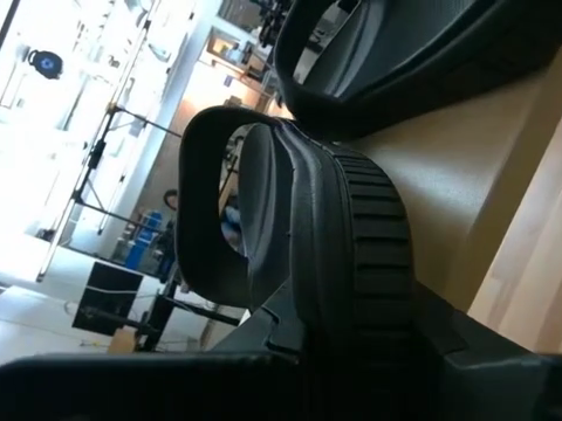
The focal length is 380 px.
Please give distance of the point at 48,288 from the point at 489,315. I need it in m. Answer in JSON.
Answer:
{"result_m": 4.824}
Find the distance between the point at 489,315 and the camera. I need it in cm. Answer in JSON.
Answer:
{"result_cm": 25.5}
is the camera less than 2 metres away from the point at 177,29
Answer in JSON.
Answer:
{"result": false}
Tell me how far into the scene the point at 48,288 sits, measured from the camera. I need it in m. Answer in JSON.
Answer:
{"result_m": 4.244}
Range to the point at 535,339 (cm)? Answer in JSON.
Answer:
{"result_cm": 21.7}
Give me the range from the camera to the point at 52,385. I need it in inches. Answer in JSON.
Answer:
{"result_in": 1.4}
